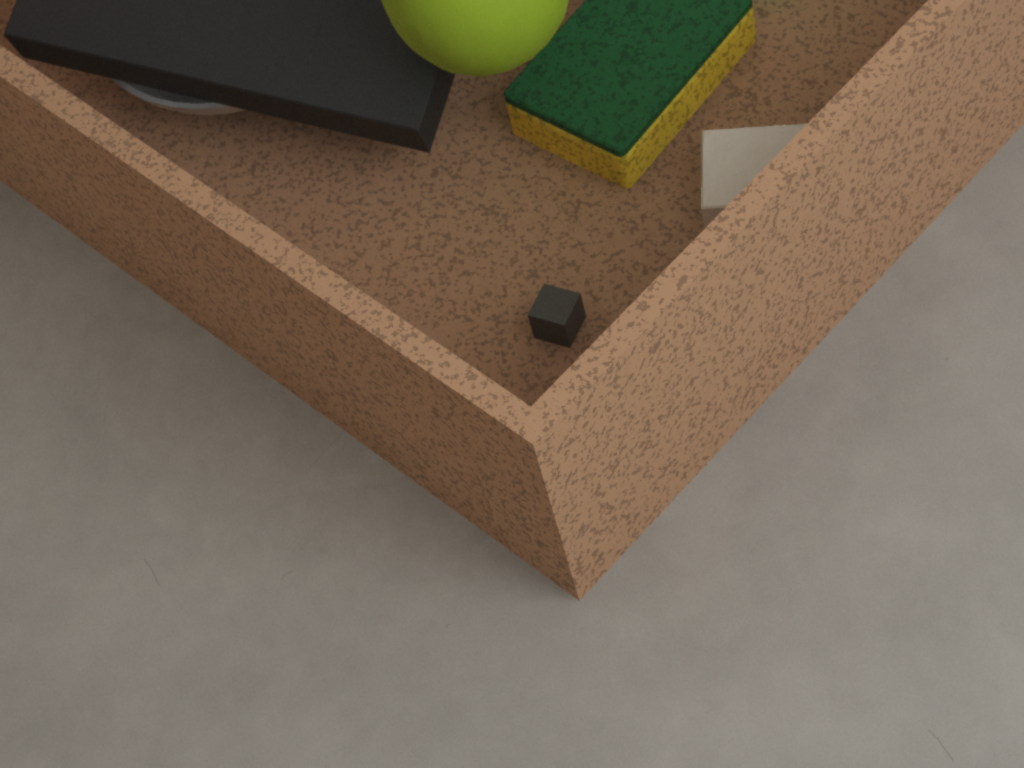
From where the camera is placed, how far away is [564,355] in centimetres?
101.3

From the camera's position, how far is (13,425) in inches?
41.14

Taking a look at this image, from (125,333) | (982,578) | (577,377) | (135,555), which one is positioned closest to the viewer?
(577,377)

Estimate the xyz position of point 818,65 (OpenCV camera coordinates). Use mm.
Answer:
(141, -146, 1079)

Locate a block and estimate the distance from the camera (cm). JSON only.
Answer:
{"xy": [557, 315], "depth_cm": 100.4}

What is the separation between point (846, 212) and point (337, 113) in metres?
0.237

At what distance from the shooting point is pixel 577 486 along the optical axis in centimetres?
89.5

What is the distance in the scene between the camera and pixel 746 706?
0.912 metres

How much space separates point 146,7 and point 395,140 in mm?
131

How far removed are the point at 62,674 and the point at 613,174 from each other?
1.068ft

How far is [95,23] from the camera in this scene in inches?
42.22

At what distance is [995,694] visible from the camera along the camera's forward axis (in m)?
0.897

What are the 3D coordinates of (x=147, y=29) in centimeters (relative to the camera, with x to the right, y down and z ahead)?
(-16.6, -16.1, 106.7)

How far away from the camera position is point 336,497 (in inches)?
39.21

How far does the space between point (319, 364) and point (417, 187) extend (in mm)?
141

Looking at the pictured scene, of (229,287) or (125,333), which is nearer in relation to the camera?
(229,287)

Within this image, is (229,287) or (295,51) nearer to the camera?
(229,287)

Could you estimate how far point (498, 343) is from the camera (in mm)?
1022
